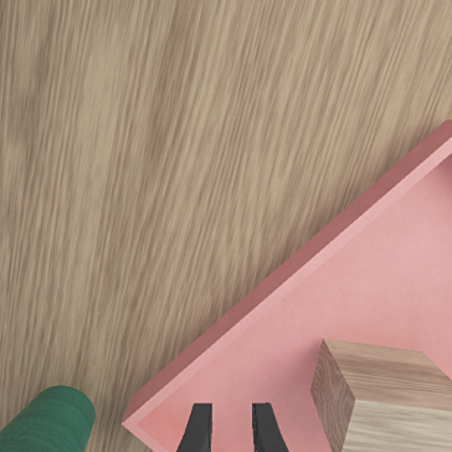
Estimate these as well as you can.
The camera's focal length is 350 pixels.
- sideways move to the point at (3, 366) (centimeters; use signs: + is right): -17.6
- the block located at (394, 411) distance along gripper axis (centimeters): 4.4
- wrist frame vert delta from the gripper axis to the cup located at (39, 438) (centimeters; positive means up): -6.5
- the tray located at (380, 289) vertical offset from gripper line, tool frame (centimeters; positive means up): 1.0
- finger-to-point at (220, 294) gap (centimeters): 11.6
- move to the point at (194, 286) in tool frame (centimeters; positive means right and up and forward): -2.7, 1.2, 11.6
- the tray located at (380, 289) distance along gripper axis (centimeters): 11.5
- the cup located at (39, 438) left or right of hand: left
